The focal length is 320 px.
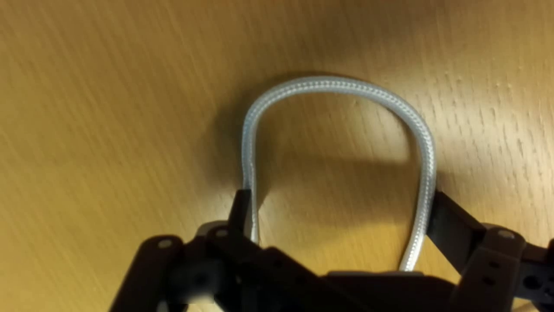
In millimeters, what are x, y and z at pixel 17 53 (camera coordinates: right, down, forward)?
(-121, -48, 148)

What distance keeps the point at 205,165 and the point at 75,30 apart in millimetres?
84

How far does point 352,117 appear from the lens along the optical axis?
5.77 inches

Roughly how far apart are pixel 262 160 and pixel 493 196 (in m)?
0.112

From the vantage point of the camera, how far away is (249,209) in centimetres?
13.9

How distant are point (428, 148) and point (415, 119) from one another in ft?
0.050

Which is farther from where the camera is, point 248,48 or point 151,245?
point 248,48

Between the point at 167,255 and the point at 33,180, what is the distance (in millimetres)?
115

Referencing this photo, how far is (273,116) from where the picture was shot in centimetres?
14.8

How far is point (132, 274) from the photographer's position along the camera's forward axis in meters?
0.091

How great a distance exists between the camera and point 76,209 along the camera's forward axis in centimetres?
16.9

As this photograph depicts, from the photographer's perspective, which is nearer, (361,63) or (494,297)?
(494,297)

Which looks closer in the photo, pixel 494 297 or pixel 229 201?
pixel 494 297

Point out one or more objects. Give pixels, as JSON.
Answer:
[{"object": "rope", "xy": [329, 84]}]

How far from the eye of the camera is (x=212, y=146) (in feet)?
0.505

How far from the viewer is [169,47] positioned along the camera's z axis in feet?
0.468

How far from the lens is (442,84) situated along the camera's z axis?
14.0 centimetres

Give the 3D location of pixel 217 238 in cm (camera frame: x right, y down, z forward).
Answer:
(-2.1, 2.8, 11.1)
